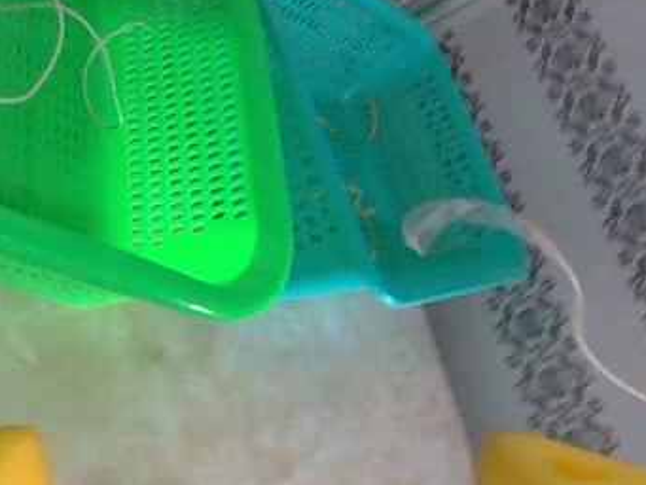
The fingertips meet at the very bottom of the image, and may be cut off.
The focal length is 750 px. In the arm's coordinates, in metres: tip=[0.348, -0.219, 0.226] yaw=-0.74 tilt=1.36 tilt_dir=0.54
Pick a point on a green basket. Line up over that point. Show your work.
Green basket: pixel (184, 133)
Where the gripper would land: left of the image
Gap right in the image ≈ 0.117 m
Gap up in the image ≈ 0.263 m
Image right, in the arm's axes = (cos(yaw), sin(yaw)) = (cos(-0.74), sin(-0.74)) = (0.738, -0.674)
Image up, in the arm's axes = (-sin(yaw), cos(yaw)) = (0.674, 0.738)
Move = gap right × image right + gap up × image up = 0.117 × (0.738, -0.674) + 0.263 × (0.674, 0.738) = (0.264, 0.115) m
Goal = tip + move = (0.348, -0.219) + (0.264, 0.115) = (0.612, -0.104) m
Distance to move = √(0.264² + 0.115²) = 0.288 m
Lined up already (within 0.02 m)? 0.288 ≥ 0.02, so no
